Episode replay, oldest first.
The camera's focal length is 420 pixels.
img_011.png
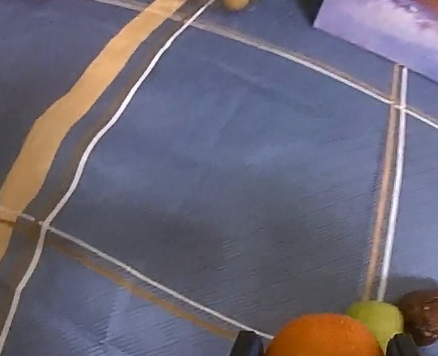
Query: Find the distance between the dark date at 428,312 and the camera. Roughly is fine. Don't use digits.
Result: two hundred two millimetres
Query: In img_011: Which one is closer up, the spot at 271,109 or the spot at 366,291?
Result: the spot at 366,291
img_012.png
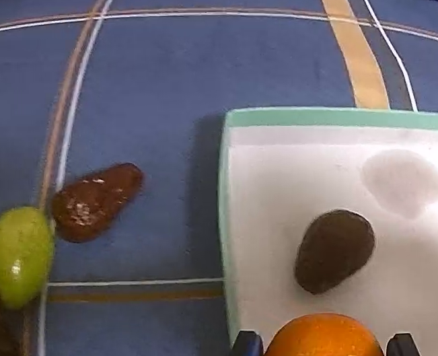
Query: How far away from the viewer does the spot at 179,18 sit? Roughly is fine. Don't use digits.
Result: three hundred twenty-six millimetres
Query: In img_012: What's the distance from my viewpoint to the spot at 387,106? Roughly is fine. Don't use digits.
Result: two hundred seventy millimetres
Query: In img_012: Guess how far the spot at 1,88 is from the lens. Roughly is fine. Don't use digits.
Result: two hundred eighty-four millimetres
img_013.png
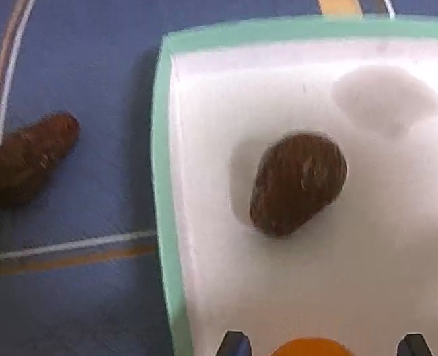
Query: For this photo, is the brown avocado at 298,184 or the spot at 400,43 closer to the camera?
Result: the brown avocado at 298,184
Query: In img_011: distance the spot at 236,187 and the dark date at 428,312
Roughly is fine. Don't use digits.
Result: one hundred thirty-nine millimetres
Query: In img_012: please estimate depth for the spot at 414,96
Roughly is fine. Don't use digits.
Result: two hundred seventy-eight millimetres
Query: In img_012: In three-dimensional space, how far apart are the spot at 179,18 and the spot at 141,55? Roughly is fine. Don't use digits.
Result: fifty-four millimetres
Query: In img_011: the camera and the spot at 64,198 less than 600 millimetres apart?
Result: yes
